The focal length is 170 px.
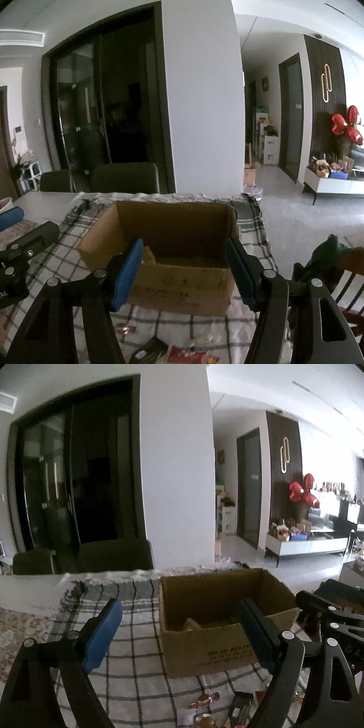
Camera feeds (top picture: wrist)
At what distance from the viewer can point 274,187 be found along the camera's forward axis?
2255 mm

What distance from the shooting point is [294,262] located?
1.037 metres

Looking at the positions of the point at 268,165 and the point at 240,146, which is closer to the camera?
the point at 240,146

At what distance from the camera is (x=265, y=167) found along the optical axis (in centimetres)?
306.6

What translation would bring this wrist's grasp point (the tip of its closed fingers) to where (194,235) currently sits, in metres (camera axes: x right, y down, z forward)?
(0.023, 0.060, 0.203)

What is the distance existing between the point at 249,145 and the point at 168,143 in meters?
0.938

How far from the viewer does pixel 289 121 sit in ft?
8.553

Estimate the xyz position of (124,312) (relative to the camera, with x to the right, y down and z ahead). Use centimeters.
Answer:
(-11.0, 24.2, 24.1)

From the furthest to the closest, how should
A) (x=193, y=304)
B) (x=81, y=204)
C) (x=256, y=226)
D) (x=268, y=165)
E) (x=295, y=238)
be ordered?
1. (x=268, y=165)
2. (x=295, y=238)
3. (x=81, y=204)
4. (x=256, y=226)
5. (x=193, y=304)

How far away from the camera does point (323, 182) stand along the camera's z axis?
1557 mm

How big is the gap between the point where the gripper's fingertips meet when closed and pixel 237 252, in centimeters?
4.7

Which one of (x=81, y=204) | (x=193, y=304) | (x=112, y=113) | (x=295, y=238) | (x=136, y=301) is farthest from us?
(x=112, y=113)

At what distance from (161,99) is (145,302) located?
134.0 cm

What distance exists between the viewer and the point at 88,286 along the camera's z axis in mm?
58

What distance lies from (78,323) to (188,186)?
53.77 inches

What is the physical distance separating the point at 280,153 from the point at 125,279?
3.597 metres

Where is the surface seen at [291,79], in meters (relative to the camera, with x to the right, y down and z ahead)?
(1.900, -1.837, 2.190)

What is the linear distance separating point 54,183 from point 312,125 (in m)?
2.749

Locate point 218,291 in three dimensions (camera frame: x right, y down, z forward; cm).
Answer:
(4.7, 13.9, 18.5)

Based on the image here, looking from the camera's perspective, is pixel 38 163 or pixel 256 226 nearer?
pixel 256 226

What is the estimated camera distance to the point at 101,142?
5.313ft

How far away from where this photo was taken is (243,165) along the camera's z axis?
1.372m

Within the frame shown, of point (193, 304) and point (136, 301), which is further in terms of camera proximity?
point (136, 301)

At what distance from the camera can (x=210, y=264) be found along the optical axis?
333 millimetres

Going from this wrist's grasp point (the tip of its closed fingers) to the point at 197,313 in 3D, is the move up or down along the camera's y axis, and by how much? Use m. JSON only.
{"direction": "down", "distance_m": 0.176}

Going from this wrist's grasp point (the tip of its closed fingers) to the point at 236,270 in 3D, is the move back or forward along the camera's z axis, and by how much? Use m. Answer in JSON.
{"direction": "back", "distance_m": 0.043}

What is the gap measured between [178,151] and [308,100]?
1975 millimetres
